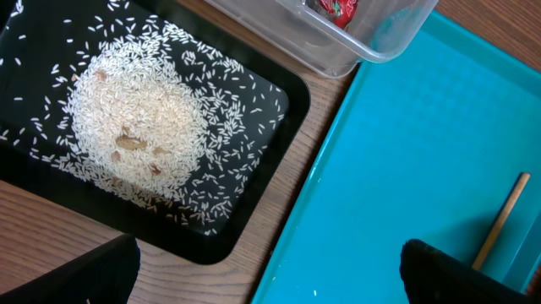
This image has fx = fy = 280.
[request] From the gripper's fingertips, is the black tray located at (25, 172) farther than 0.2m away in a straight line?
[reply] Yes.
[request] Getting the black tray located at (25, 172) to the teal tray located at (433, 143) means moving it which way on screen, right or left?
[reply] Right.
